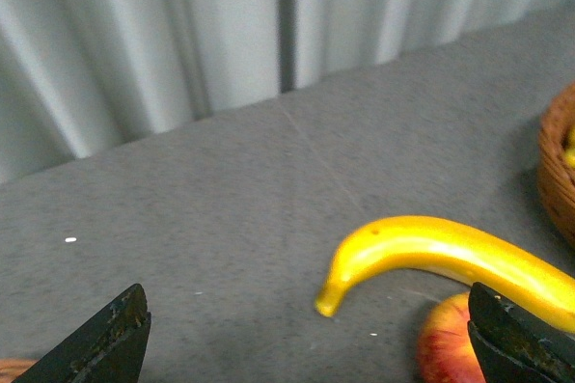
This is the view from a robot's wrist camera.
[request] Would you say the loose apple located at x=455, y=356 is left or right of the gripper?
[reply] Hmm, right.
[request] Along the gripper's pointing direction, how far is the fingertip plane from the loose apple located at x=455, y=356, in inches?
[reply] 2.6 in from the fingertips.
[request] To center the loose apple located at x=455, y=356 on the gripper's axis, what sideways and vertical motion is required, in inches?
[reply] Move 3.8 in right and 4.3 in down.
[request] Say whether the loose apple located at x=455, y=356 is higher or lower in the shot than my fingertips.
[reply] In the shot, the loose apple located at x=455, y=356 appears lower than the fingertips.
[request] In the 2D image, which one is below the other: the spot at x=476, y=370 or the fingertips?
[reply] In the 2D image, the spot at x=476, y=370 is below the fingertips.
